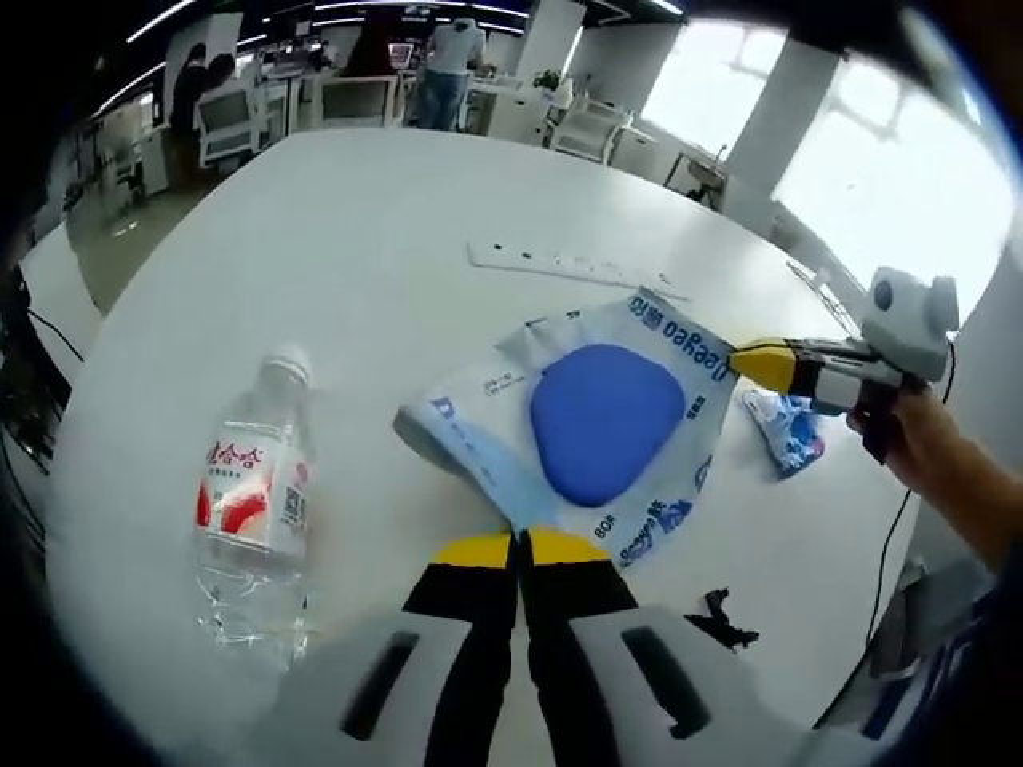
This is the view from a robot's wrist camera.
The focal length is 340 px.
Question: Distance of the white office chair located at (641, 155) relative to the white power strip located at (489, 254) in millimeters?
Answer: around 3189 mm

